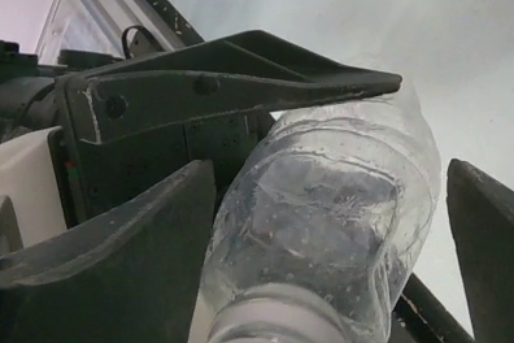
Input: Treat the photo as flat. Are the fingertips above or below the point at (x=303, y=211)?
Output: above
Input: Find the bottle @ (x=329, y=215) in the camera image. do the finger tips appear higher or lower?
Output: higher
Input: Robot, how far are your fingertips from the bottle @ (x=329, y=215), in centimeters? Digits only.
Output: 1.9
